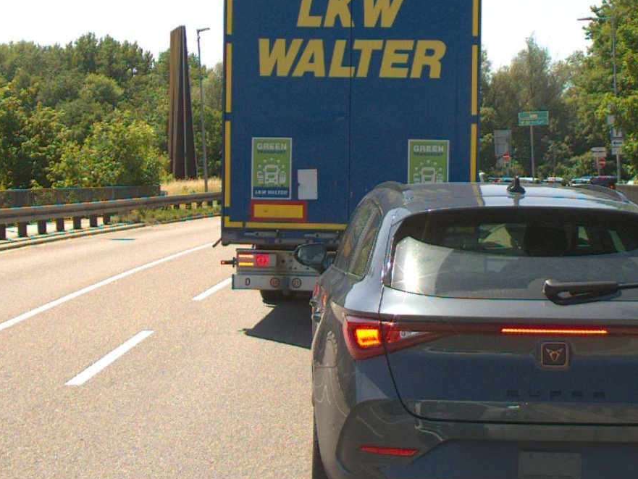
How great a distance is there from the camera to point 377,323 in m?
4.48

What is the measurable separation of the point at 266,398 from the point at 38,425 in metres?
1.63

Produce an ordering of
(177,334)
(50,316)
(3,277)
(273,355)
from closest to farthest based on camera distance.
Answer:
(273,355)
(177,334)
(50,316)
(3,277)

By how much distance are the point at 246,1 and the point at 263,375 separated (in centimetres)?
410

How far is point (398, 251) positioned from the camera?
15.2ft

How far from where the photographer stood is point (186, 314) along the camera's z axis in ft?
41.9

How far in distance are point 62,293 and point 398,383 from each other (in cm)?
1147

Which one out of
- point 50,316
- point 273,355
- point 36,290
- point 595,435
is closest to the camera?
point 595,435

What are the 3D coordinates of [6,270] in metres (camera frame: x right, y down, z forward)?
(-4.99, 0.48, 18.60)

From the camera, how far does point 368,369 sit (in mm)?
4472

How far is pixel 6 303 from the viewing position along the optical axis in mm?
13873

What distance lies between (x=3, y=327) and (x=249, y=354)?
2884 millimetres

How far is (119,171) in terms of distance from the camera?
4344 centimetres

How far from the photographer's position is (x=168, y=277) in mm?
17386

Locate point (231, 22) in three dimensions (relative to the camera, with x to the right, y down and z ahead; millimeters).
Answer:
(-876, -2057, 11537)

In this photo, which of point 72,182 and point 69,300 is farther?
point 72,182

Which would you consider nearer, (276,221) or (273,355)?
(273,355)

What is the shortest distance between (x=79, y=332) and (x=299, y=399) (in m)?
3.88

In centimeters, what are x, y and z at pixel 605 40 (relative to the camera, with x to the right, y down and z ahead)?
(1477, -978, 6017)

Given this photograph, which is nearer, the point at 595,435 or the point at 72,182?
the point at 595,435

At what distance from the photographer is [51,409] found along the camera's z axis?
24.8 ft

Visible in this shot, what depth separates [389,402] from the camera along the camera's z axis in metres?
4.27

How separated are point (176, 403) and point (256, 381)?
986mm
